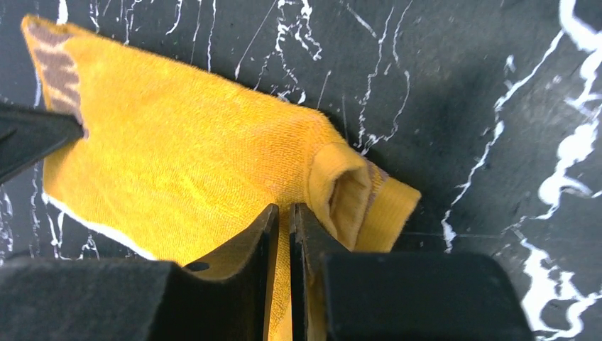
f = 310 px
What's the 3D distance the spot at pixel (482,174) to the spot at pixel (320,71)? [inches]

3in

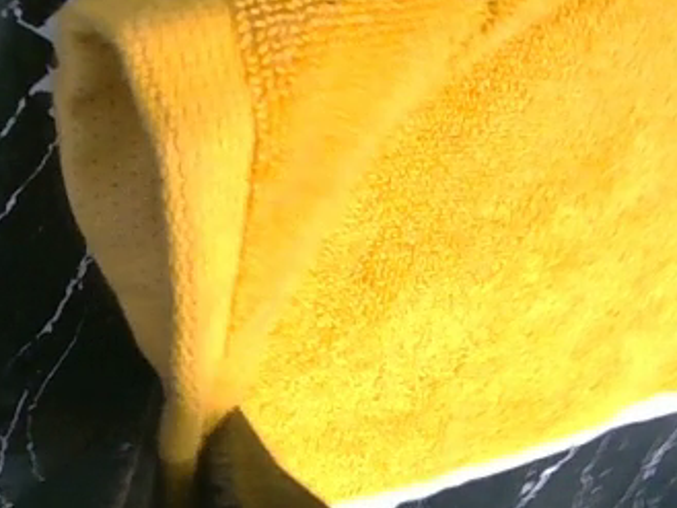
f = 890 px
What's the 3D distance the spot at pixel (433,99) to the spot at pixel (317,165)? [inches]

1in

